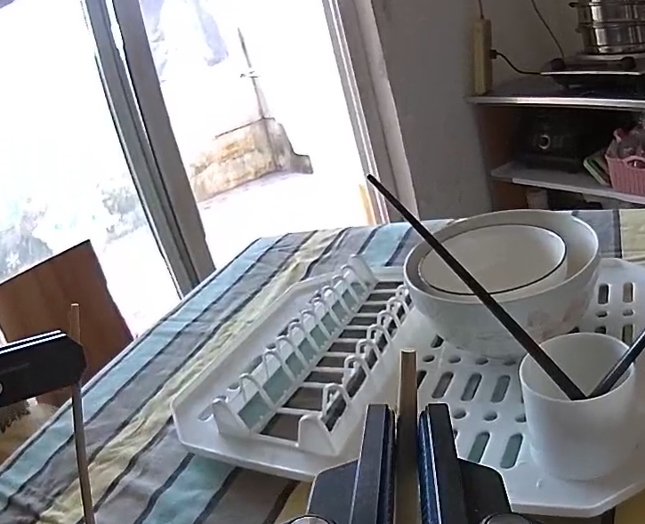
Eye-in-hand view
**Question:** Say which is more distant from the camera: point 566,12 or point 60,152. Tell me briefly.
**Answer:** Point 566,12 is farther.

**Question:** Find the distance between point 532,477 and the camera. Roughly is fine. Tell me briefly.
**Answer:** It's roughly 0.3 m from the lens.

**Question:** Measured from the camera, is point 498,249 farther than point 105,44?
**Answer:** no

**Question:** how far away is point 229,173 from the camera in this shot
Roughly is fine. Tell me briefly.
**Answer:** Around 3.4 m.

